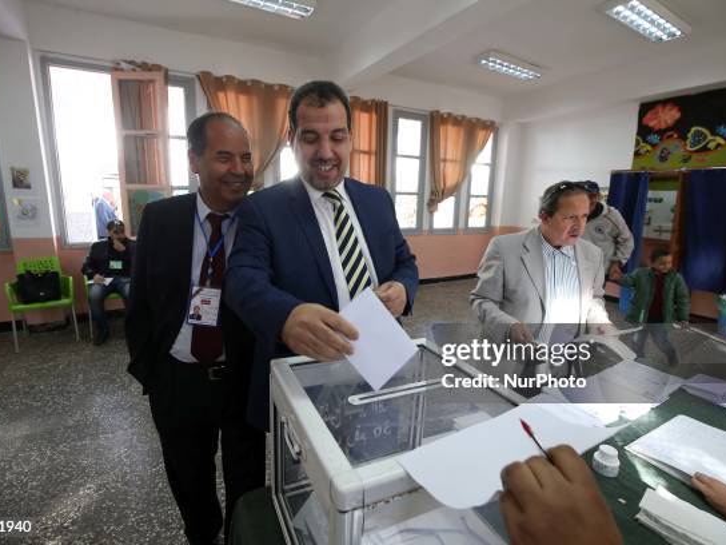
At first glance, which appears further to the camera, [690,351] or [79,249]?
[79,249]

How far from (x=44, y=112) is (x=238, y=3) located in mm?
2304

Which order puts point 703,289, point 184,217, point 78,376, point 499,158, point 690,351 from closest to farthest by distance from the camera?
point 184,217, point 690,351, point 78,376, point 703,289, point 499,158

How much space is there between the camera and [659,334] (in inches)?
63.3

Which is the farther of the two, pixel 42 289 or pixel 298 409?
pixel 42 289

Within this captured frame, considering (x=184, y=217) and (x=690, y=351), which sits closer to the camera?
(x=184, y=217)

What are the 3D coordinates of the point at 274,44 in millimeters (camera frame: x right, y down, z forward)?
(-1082, -2760, 4458)

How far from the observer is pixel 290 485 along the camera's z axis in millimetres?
701

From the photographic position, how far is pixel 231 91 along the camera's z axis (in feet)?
14.3

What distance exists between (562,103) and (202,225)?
627 centimetres

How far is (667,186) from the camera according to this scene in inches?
190

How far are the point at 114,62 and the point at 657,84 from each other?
632 cm

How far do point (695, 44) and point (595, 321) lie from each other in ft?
15.2

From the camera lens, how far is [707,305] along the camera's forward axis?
483 cm

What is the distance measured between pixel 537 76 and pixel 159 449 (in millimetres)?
6209

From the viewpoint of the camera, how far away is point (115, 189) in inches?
162

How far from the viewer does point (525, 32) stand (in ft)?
13.1

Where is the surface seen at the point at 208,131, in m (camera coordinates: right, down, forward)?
(-0.47, -0.43, 1.12)

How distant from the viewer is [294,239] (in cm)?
89

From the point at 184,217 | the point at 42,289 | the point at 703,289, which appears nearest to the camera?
the point at 184,217

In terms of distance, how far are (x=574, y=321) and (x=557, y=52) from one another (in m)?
4.27

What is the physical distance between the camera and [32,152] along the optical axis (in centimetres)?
359

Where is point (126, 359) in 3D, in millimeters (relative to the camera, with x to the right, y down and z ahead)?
(-2075, 765, 3175)
